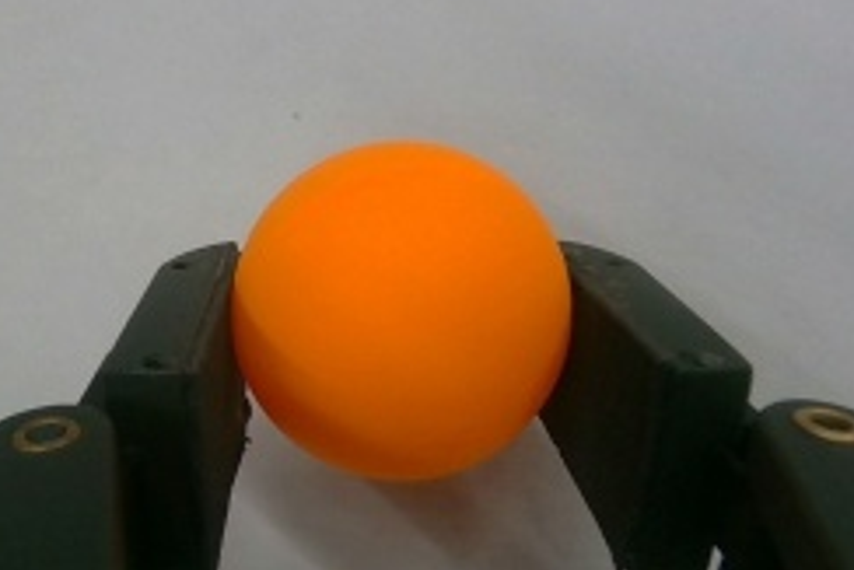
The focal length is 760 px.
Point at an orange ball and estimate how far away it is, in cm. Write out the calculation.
Position in the image: (404, 288)
Opposite edges: (232, 311), (568, 311)
Size in the image = 568 - 232 = 336 px
Physical size ~ 3.9 cm
Distance = focal length * physical size / size in the image = 760 * 3.9 / 336 = 8.8 cm
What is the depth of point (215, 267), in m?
0.101
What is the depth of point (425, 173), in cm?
8.6
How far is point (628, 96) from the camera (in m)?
0.139
